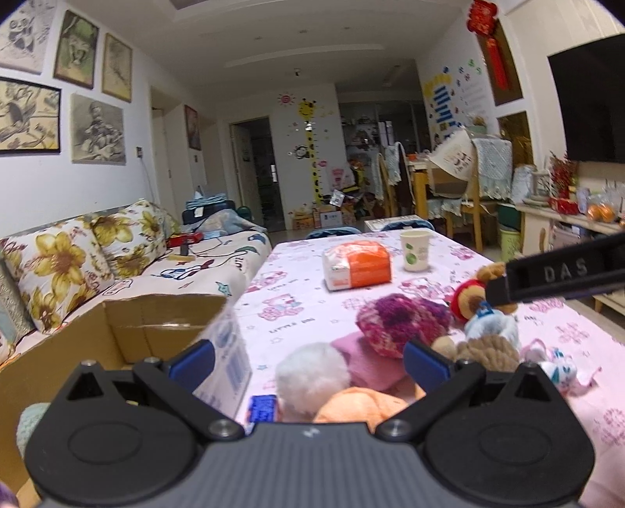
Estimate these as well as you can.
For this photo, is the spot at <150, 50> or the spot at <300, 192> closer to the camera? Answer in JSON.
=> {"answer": "spot at <150, 50>"}
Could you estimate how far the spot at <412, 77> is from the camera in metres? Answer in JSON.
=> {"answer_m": 3.61}
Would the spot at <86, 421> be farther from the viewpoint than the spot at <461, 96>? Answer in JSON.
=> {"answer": false}
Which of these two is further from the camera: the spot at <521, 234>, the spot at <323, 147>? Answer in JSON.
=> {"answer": "spot at <323, 147>"}
